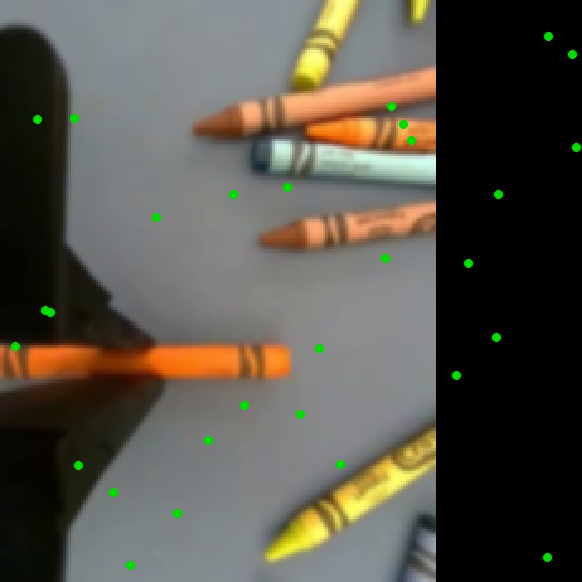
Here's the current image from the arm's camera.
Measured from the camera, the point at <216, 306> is 105 millimeters away.
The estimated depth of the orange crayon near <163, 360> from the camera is 94 millimeters.
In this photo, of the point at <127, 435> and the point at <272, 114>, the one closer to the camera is the point at <127, 435>.
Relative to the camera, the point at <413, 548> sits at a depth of 102 millimeters.
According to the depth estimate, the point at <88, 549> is 97 millimeters from the camera.
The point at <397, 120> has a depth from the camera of 108 millimeters.
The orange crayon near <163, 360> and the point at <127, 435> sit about 20 millimeters from each other.
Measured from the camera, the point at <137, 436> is 101 millimeters away.
